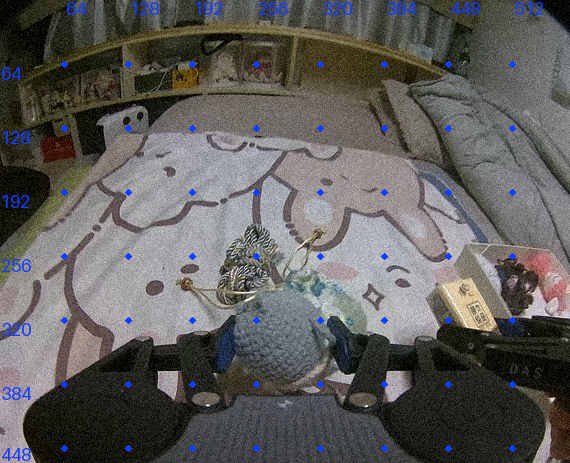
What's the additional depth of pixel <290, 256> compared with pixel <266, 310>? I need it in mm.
Approx. 192 mm.

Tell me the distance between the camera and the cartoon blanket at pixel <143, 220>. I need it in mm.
Approx. 315 mm.

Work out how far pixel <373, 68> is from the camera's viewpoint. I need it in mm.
Approx. 1008 mm.

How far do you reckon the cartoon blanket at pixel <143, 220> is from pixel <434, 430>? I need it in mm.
Approx. 362 mm.

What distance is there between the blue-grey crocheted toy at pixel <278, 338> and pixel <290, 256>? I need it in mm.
Approx. 203 mm.

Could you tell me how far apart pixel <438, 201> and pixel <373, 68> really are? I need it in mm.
Approx. 1007 mm.

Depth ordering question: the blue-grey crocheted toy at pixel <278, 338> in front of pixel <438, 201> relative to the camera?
Yes.

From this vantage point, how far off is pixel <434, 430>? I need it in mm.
Approx. 44 mm.

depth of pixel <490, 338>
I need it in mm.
Approx. 123 mm.

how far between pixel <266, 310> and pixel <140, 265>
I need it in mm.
Approx. 210 mm.

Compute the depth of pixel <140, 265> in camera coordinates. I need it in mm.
Approx. 264 mm.

